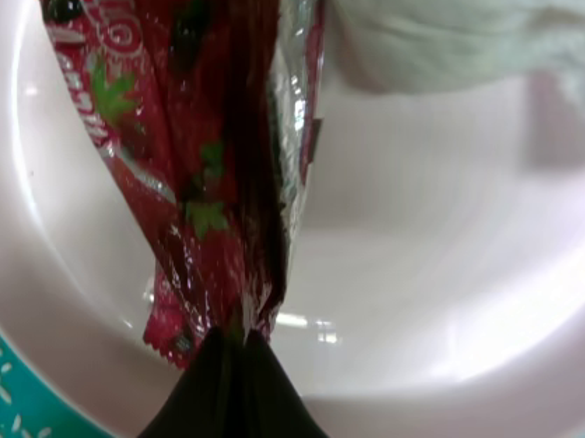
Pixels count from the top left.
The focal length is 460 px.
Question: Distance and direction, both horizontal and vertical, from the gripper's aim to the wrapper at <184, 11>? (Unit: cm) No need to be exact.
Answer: 1 cm to the left; 6 cm up

